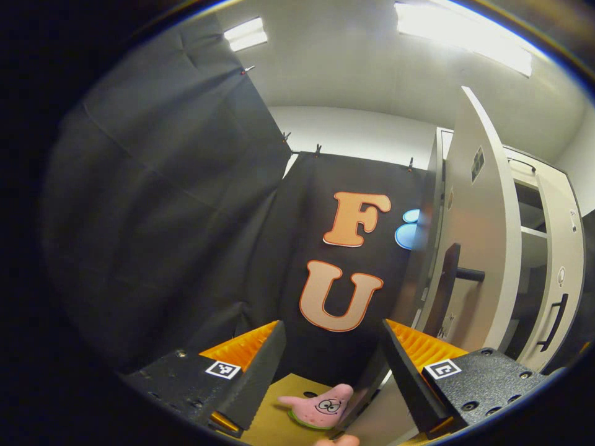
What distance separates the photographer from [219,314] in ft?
2.198

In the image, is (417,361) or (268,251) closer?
(417,361)

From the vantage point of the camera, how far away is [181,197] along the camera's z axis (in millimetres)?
521

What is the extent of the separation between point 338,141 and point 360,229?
80.9 cm

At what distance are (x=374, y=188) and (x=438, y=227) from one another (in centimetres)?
63.0

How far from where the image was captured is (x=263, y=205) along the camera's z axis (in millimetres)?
916

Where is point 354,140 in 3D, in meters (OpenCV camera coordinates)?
(0.370, -0.655, 1.231)

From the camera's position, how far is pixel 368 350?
60.0cm

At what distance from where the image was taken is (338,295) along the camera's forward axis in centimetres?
72.3

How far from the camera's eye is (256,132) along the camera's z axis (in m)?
0.795

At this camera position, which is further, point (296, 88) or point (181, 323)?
point (296, 88)

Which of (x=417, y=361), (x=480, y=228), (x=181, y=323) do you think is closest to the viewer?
(x=417, y=361)

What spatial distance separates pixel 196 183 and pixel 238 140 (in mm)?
273

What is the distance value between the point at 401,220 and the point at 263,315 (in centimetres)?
77.2

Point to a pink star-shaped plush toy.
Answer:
[318, 406]

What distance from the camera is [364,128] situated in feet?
4.209

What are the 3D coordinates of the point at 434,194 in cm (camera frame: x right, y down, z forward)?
(28.5, -7.2, 34.0)

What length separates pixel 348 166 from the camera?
103.7 cm
